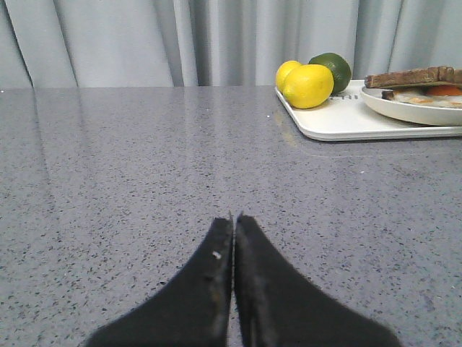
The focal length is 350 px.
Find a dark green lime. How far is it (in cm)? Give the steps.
Pixel: (333, 69)
Edge pixels: (321, 54), (346, 86)
Span in pixels = √((346 - 321)² + (86 - 54)²) = 41 px
Physical span ≈ 6.8 cm
Depth = focal length · physical span / span in pixels = 350 · 6.8 / 41 = 58.0 cm
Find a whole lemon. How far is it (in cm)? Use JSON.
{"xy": [308, 86], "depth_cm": 50.2}
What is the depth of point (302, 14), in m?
0.677
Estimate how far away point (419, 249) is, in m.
0.232
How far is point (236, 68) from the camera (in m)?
0.722
